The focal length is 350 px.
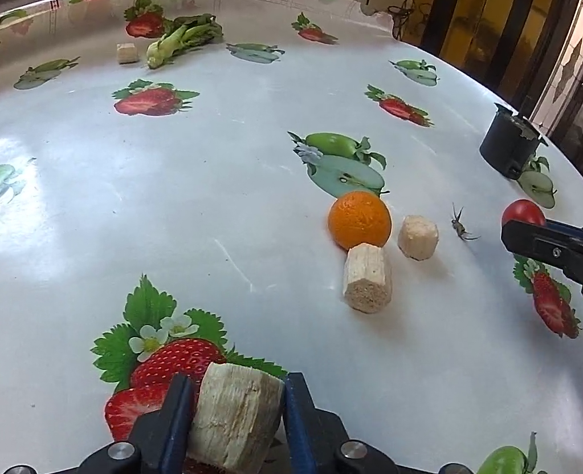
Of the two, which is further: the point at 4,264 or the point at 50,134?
the point at 50,134

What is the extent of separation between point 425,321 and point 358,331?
4.3 centimetres

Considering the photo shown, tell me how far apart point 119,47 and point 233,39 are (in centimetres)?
17.6

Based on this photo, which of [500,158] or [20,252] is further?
[500,158]

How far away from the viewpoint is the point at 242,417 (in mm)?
94

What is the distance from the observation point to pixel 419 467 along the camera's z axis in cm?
12.1

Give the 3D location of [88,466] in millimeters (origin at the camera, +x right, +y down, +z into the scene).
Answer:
(-46, 52, 58)

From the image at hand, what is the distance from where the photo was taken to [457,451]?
12.9 centimetres

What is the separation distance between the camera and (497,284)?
21.2 cm

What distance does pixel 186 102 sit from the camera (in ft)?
0.93

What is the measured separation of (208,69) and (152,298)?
28.9cm

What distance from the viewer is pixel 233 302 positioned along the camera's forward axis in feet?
0.52

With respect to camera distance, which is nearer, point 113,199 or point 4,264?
point 4,264

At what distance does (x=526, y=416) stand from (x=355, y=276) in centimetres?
13.3

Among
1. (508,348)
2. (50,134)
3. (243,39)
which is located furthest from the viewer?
(243,39)

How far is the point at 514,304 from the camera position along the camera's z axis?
204 mm

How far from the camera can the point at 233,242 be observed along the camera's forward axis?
18.3 cm

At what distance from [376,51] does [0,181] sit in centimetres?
58.5

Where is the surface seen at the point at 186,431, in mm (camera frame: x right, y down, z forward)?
(-30, 57, 89)

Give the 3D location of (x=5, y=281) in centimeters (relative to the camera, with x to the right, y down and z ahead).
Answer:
(-14.5, 1.7, 13.6)

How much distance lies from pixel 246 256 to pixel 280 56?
0.34 metres

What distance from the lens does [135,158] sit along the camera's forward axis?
0.713 feet

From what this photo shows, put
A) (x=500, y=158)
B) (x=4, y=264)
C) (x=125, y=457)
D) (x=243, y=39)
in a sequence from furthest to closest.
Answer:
(x=243, y=39) > (x=500, y=158) > (x=4, y=264) > (x=125, y=457)
